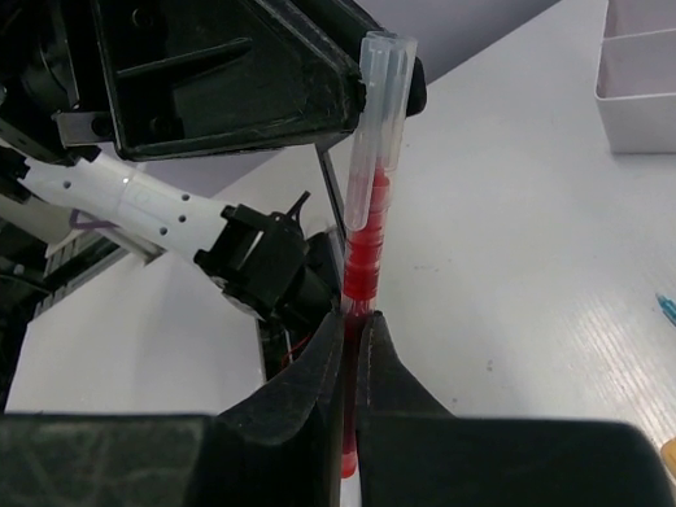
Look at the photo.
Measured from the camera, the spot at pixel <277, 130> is 4.9 inches away.
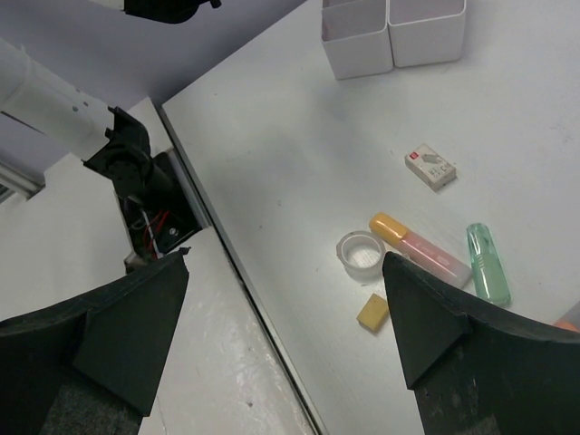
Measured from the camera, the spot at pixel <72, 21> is 23.3 inches away.
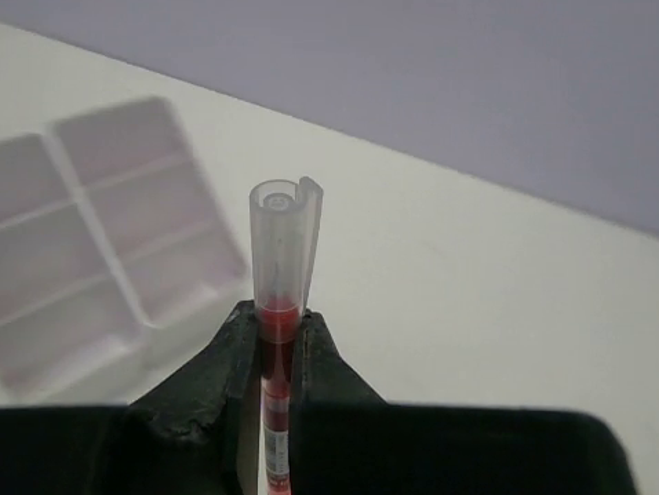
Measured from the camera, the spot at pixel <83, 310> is 14.6 inches away.
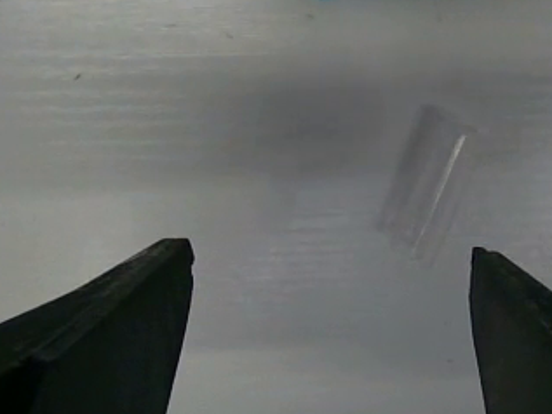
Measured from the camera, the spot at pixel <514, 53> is 7.1 inches away.
